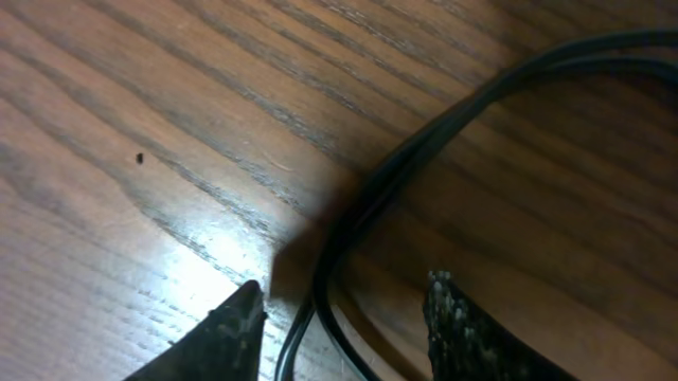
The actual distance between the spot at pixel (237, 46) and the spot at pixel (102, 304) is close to 9 centimetres.
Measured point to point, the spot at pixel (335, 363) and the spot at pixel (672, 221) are 11 centimetres apart.
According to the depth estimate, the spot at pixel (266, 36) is 10 centimetres from the camera.
